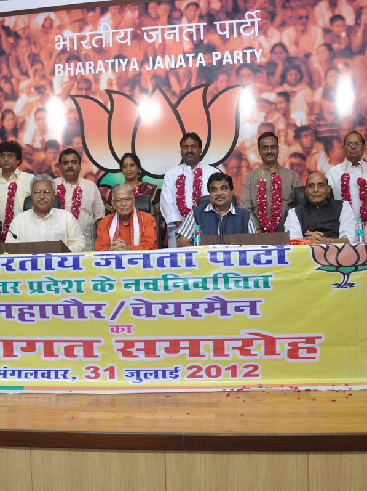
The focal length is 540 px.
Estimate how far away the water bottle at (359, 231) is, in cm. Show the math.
Edge pixels: (359, 217), (359, 243)
Physical size ≈ 15.6 cm
Size in the image = 243 - 217 = 26 px
Distance = focal length × physical size / size in the image = 540 × 15.6 / 26 = 324.0 cm
